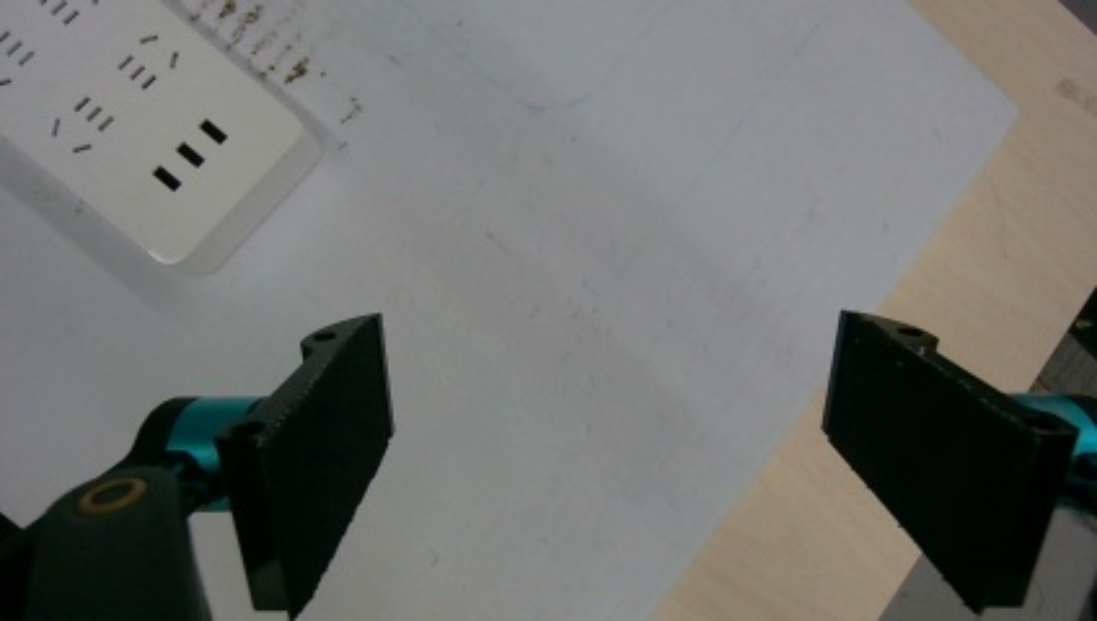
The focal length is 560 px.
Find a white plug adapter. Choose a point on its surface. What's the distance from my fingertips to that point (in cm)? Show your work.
Where the fingertips would meet: pixel (592, 342), depth ≈ 11.2 cm
White plug adapter: pixel (135, 112), depth ≈ 23.9 cm
Forward = object depth - fingertip depth = 23.9 - 11.2 = 12.7 cm
Right of the fingertips ≈ -18.6 cm
Down from the fingertips ≈ -9.1 cm
Straight-line distance = sqrt(forward^2 + right^2 + down^2) = sqrt(12.7^2 + (-18.6)^2 + (-9.1)^2) = 24.3 cm
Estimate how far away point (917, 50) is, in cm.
31.9
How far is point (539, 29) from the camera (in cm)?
29.3
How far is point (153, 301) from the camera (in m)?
0.262
